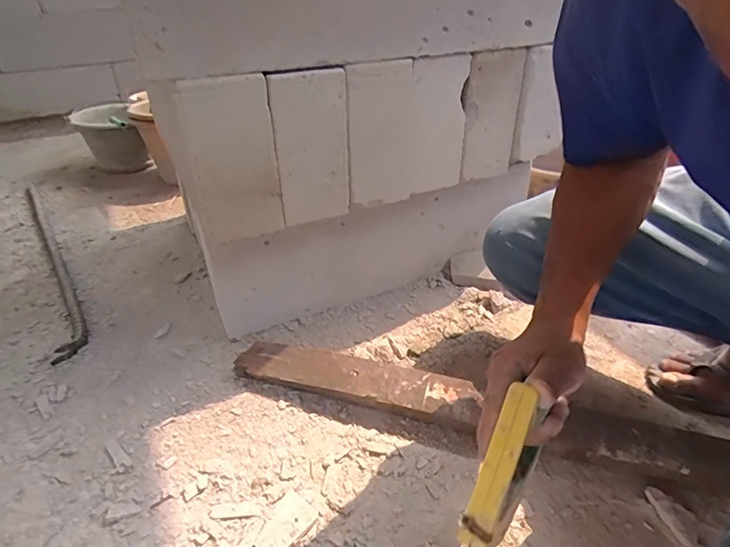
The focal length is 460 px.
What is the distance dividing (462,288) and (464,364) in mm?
178

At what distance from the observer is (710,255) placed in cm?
42.2

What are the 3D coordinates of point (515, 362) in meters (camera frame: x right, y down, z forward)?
(0.124, 0.074, 0.377)

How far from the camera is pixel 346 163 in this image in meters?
0.619

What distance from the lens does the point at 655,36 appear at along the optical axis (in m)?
0.240

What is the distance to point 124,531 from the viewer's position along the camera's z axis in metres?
0.488

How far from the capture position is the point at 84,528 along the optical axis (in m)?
0.492

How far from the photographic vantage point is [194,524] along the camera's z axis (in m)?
0.493

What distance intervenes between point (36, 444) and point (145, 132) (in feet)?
2.524

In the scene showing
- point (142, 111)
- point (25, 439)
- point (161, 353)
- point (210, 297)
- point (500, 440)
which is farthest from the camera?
point (142, 111)

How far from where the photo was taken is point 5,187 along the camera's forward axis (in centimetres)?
127.1

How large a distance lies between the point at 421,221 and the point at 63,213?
0.923 metres

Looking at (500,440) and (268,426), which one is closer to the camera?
(500,440)

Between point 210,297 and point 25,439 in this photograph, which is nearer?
point 25,439

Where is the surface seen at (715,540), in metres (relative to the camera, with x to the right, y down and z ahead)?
(0.349, 0.266, 0.455)

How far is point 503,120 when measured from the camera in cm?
71.3

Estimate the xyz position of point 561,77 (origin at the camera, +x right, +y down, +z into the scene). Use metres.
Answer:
(0.156, -0.155, 0.362)

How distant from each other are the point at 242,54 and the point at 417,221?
0.401 m

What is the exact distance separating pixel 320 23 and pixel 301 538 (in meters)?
0.563

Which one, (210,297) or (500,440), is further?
(210,297)

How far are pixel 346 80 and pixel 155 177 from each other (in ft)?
3.023

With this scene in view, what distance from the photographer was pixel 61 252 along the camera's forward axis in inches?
38.56

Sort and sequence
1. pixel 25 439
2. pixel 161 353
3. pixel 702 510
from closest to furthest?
pixel 702 510
pixel 25 439
pixel 161 353
